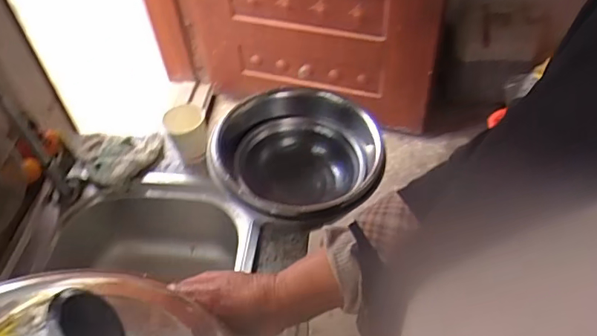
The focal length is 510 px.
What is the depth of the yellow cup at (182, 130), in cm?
90.8
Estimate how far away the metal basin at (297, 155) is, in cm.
81.4
